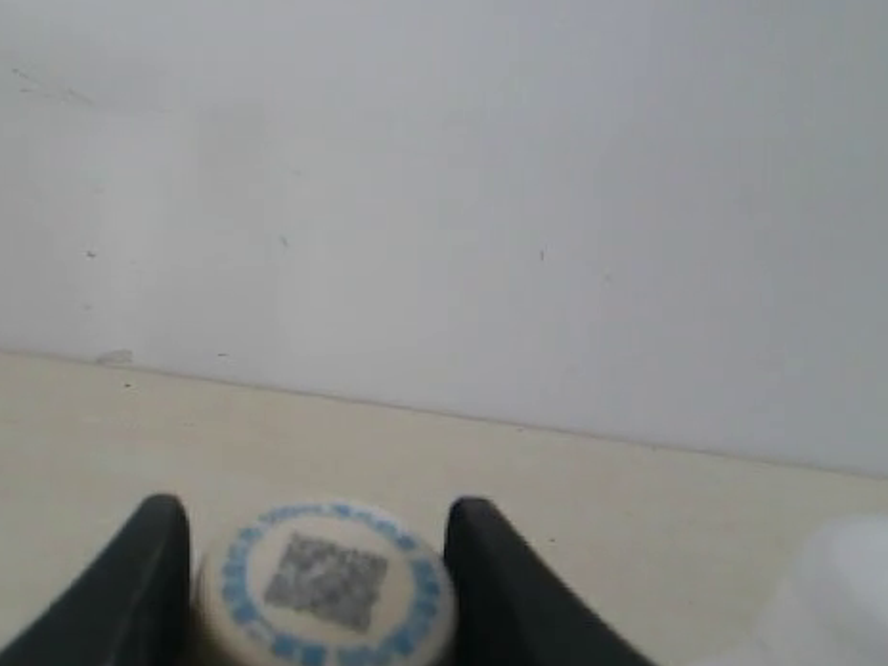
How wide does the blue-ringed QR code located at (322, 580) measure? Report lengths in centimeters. 1.1 centimeters
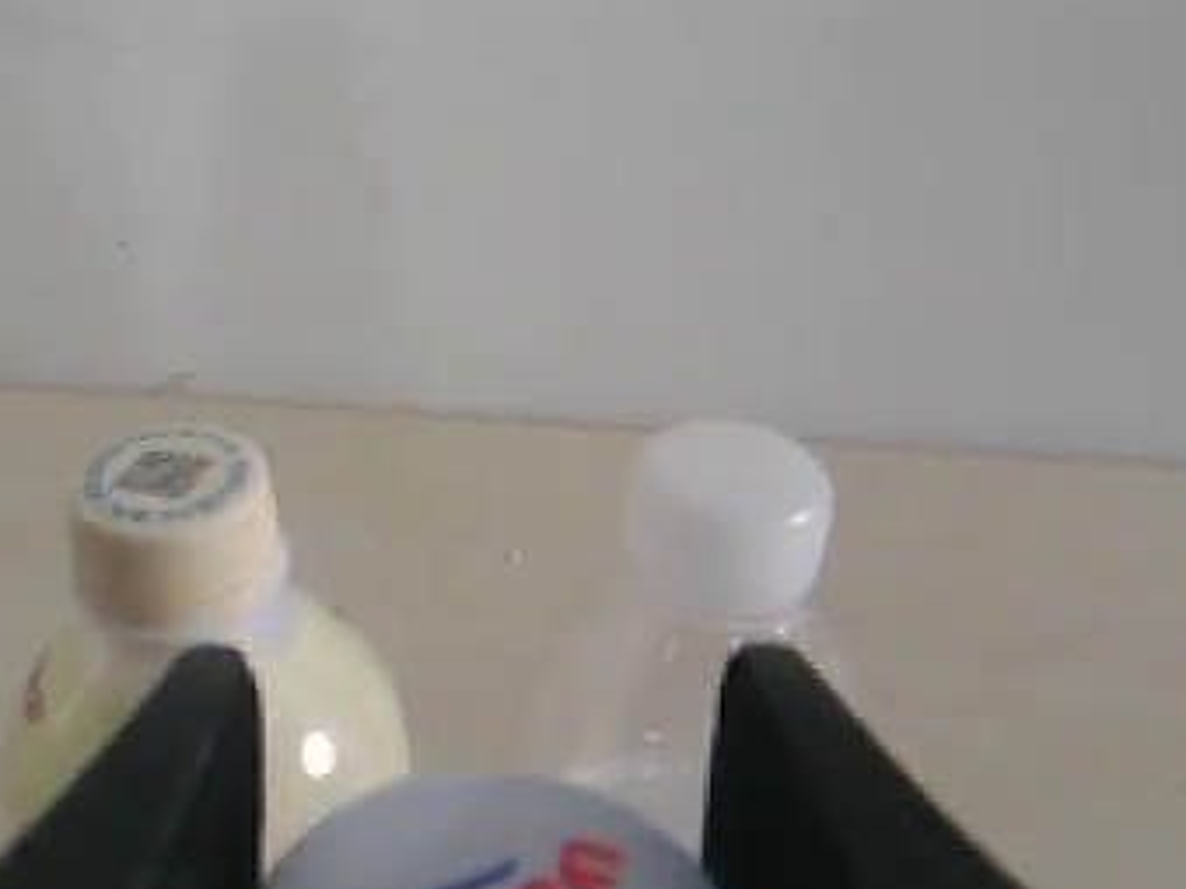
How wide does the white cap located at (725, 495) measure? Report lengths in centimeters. 3.1 centimeters
